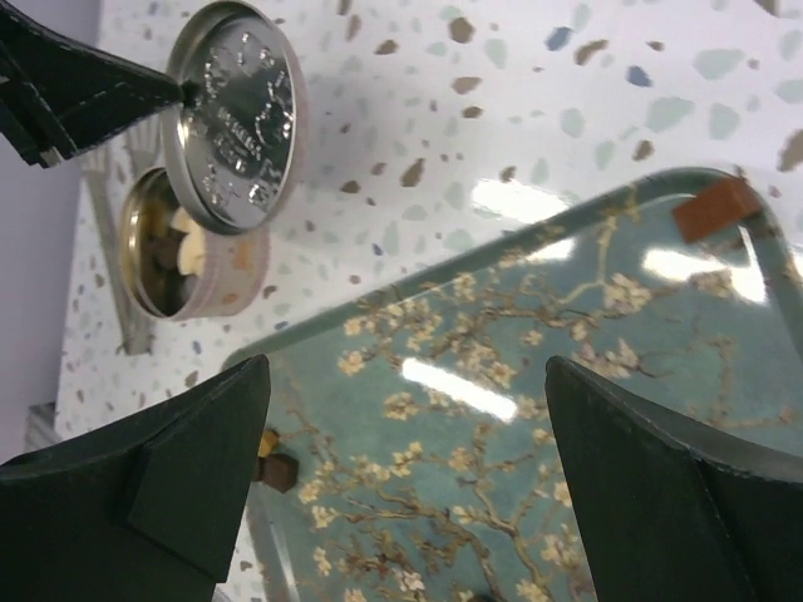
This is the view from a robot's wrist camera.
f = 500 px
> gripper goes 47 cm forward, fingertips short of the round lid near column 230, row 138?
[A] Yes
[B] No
B
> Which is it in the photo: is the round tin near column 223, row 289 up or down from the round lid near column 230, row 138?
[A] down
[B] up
A
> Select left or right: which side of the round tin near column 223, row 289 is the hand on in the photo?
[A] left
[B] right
B
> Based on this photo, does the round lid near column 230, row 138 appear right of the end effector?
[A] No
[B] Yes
A
